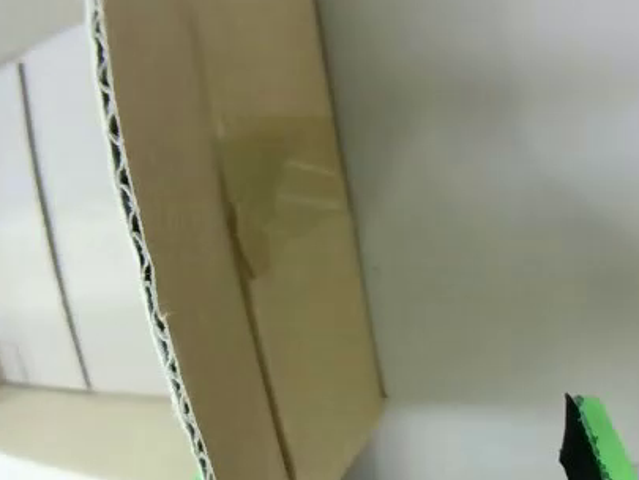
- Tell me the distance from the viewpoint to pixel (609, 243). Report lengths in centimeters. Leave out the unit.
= 23.7
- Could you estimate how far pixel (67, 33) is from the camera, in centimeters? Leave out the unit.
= 34.4
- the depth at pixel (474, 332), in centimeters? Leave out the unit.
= 27.2
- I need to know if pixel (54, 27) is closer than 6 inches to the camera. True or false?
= False.
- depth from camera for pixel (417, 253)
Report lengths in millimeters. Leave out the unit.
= 278
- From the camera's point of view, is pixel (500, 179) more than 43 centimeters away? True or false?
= False.
